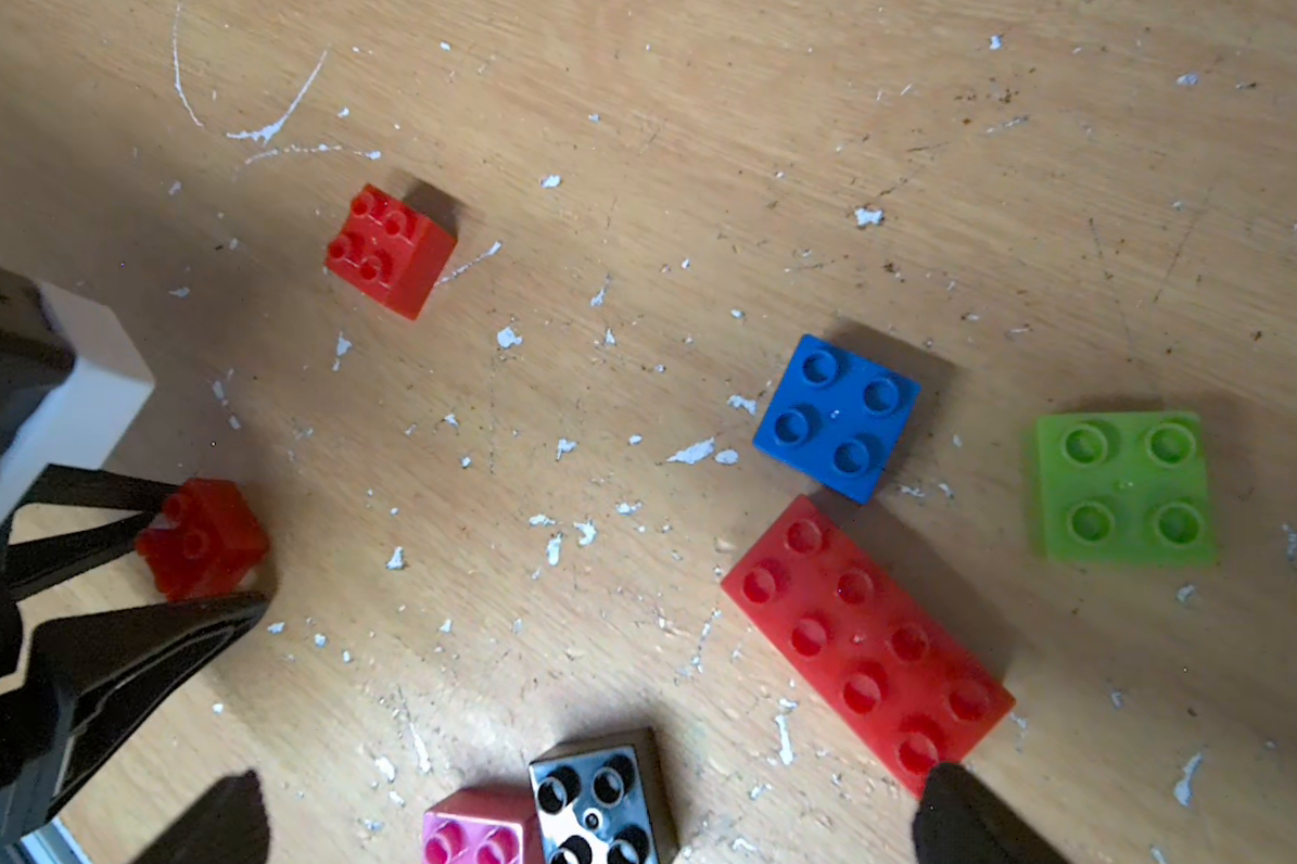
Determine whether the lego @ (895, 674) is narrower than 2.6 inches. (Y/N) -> Y
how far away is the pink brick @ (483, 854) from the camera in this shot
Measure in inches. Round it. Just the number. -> 8
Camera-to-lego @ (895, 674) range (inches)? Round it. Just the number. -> 7
